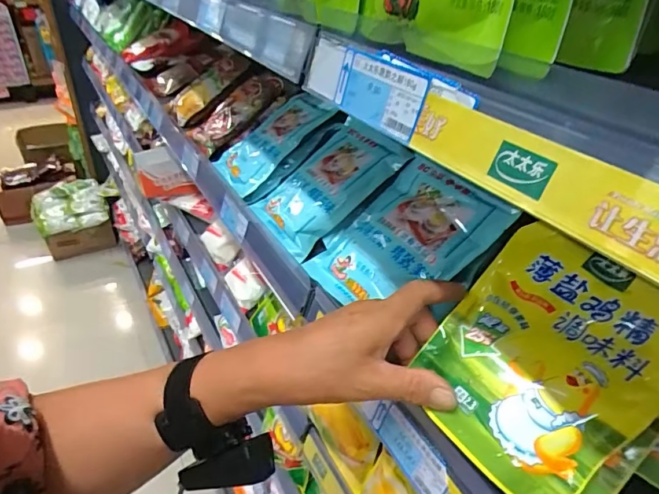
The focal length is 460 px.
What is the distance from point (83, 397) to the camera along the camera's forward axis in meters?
0.35

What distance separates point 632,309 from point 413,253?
7.72 inches

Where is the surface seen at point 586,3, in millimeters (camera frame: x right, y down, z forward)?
(136, -129, 241)

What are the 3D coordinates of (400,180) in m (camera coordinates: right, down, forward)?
(0.080, -0.075, 0.516)

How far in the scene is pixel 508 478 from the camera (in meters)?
0.29

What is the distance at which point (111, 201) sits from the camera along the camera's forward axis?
2.50 metres

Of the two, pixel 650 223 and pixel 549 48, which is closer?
pixel 650 223

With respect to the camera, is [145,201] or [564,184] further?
[145,201]

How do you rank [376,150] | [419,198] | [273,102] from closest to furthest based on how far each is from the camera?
[419,198] → [376,150] → [273,102]

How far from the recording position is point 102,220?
2.37 meters

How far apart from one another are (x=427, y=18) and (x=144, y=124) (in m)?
1.29

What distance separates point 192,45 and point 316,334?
3.678 ft

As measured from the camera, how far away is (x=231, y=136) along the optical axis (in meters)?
0.76

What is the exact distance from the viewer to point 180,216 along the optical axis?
1.04m

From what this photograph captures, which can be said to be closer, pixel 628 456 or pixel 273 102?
pixel 628 456

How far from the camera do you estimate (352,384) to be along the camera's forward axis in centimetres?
31.6

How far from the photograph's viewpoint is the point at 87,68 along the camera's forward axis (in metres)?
2.26

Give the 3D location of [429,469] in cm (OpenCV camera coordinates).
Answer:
(7.4, 16.5, 34.1)

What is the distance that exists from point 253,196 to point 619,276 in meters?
0.45

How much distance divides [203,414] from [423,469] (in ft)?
0.55

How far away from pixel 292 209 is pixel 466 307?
272 millimetres

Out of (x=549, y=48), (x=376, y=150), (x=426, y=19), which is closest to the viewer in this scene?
(x=549, y=48)

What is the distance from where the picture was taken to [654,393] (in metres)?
0.27
